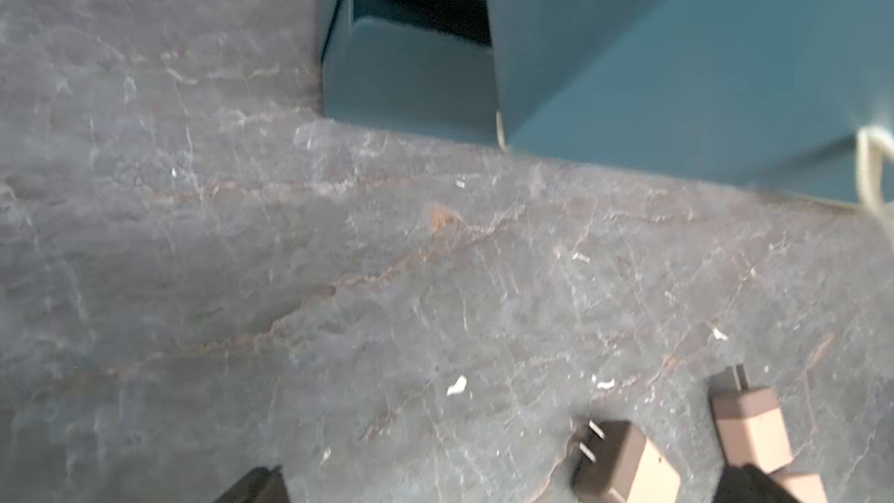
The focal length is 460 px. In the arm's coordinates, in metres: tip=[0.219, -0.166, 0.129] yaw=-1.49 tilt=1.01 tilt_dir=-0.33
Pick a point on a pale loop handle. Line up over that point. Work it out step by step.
Pale loop handle: at (876, 144)
Where the gripper would land: (339, 467)
Offset right in the picture ≈ 0.066 m
Offset up in the picture ≈ 0.067 m
Picture right, in the arm's axes = (cos(yaw), sin(yaw)) = (cos(-1.49), sin(-1.49)) = (0.081, -0.997)
Picture up, in the arm's axes = (-sin(yaw), cos(yaw)) = (0.997, 0.081)
Move = offset right * picture right + offset up * picture up = 0.066 * (0.081, -0.997) + 0.067 * (0.997, 0.081) = (0.072, -0.060) m
Target = tip + move = (0.219, -0.166) + (0.072, -0.060) = (0.291, -0.226) m
Length of the move = sqrt(0.072^2 + (-0.060)^2) = 0.094 m
Lined up before moving (within 0.02 m)? 0.094 >= 0.02, so no
